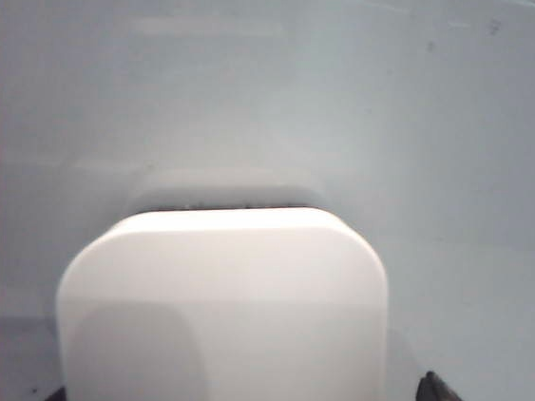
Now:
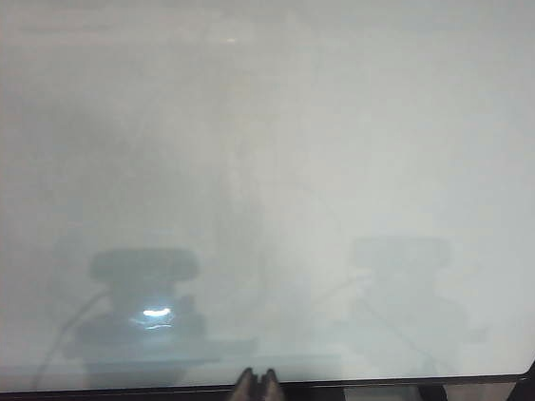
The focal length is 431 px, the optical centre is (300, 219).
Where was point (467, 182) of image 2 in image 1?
out of view
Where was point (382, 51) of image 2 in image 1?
out of view
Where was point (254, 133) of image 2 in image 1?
out of view
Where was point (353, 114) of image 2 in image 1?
out of view
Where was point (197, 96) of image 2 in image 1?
out of view
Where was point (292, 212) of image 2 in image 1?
out of view
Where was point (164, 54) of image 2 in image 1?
out of view
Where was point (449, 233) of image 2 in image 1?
out of view
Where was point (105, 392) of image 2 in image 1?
out of view
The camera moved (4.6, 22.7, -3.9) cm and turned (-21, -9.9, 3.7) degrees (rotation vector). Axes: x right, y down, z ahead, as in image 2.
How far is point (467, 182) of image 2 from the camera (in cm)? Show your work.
Match in image 1: out of view, so can't triangulate
Depth by eye ~ 32.8 cm
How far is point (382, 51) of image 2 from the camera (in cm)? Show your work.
Match in image 1: out of view, so can't triangulate
Depth by eye ~ 26.4 cm
